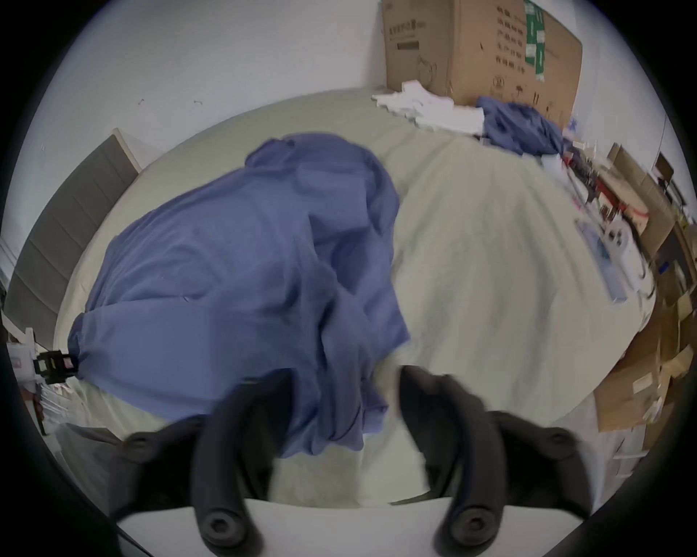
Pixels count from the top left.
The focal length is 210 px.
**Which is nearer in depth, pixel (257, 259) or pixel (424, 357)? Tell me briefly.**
Pixel (424, 357), it seems.

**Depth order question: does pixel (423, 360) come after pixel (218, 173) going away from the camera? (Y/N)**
N

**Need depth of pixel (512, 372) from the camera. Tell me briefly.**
120 mm, roughly.

